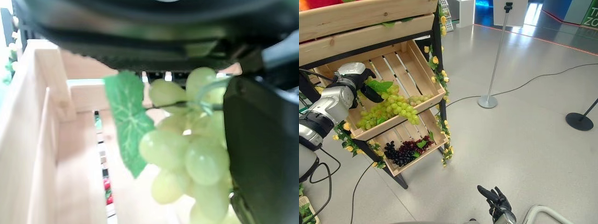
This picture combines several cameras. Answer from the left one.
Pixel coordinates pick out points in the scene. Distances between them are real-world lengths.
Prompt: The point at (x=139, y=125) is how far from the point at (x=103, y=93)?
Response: It's about 232 millimeters.

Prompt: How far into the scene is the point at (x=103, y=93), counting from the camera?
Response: 312 millimeters from the camera.

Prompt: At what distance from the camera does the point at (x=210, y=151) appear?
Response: 72 millimeters from the camera.

